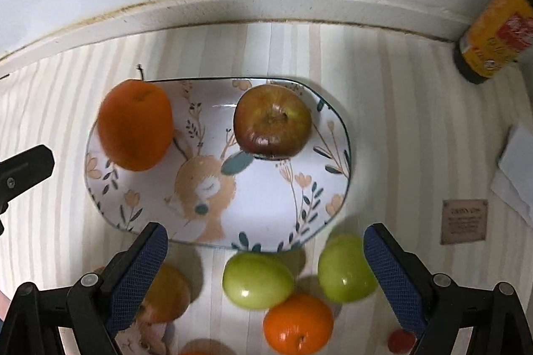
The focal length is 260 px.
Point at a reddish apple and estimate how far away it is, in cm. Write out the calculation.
Pixel: (272, 121)
Endpoints: (234, 117), (312, 126)
Apparent span = sqrt((312 - 234)^2 + (126 - 117)^2) = 79 px
Physical span: about 6.1 cm
Distance from the camera = focal length * physical span / apparent span = 260 * 6.1 / 79 = 20.1 cm
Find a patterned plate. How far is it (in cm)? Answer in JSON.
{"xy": [308, 204], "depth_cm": 22.8}
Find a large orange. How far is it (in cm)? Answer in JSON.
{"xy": [135, 124], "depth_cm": 19.6}
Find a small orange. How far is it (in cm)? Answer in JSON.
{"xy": [298, 325], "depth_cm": 17.7}
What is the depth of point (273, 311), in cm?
19.3
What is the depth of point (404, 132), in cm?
24.3
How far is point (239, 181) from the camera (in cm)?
24.3
